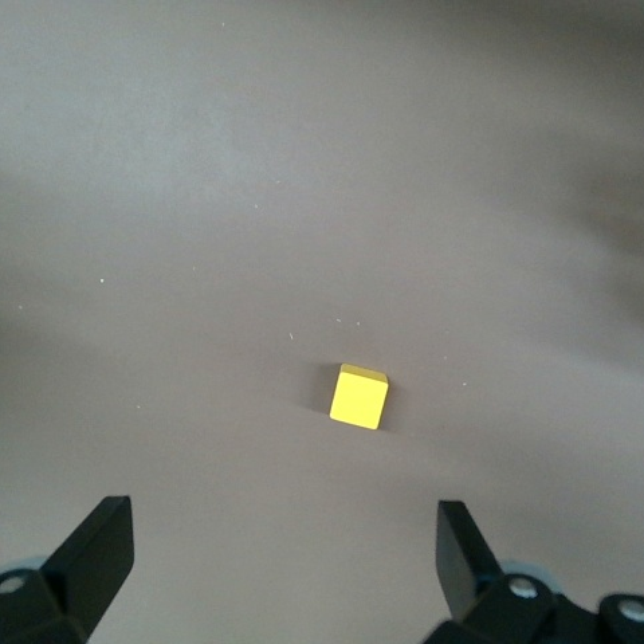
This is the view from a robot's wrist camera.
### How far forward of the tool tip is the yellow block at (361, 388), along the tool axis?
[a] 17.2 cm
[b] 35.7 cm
[b]

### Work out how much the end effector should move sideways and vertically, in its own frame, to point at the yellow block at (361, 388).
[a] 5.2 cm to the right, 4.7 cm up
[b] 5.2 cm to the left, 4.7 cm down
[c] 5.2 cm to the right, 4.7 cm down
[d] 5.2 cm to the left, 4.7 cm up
[c]

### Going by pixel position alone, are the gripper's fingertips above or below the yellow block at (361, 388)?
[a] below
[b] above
[a]

